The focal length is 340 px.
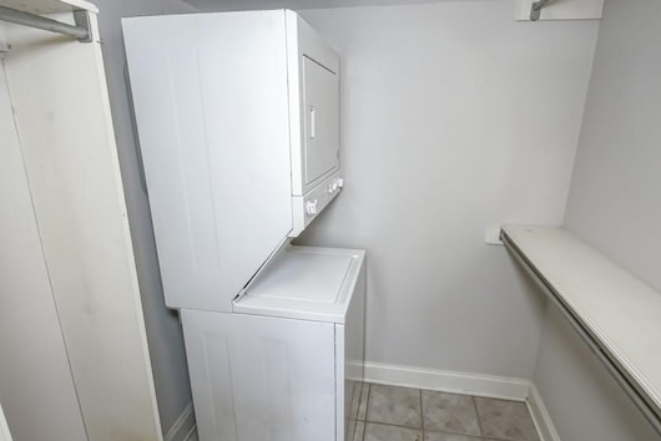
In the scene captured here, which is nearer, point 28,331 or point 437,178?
point 28,331

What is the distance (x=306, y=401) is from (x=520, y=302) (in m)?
1.28

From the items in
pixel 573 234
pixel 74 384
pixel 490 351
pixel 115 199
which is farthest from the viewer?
pixel 490 351

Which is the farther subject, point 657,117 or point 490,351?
point 490,351

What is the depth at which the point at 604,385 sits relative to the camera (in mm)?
1258

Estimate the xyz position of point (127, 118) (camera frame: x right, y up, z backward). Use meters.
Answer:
(-0.77, 0.39, -1.35)

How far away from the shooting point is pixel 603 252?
4.39ft

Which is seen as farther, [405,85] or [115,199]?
[405,85]

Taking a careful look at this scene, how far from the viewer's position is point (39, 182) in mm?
1047

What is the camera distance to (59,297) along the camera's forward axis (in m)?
1.14

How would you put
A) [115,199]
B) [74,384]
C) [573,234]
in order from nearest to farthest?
[115,199], [74,384], [573,234]

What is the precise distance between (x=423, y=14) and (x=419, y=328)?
66.2 inches

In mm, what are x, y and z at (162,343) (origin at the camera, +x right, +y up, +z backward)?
(-759, -558, -1620)

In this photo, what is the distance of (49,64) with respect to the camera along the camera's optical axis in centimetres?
95

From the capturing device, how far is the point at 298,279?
1.51 metres

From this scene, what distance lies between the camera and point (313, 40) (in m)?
1.18

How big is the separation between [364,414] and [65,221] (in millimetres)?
1698

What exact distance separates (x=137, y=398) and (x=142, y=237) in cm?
60

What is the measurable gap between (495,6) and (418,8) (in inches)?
13.8

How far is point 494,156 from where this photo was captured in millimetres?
1673

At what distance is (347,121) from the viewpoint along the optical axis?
5.80ft

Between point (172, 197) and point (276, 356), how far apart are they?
707 mm

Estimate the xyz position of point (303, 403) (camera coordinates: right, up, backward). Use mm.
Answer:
(-100, -714, -1360)
